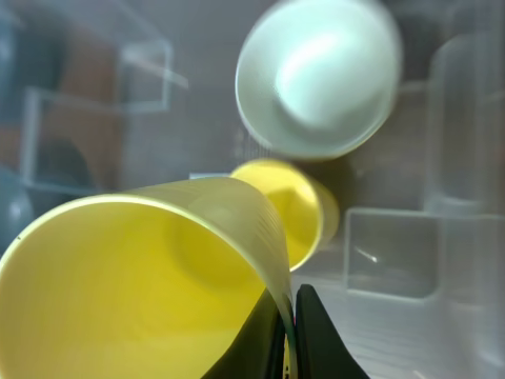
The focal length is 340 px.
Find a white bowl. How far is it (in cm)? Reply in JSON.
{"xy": [318, 73], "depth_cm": 29.7}
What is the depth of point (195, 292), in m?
0.16
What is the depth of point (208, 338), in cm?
14.6
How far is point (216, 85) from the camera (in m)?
0.35
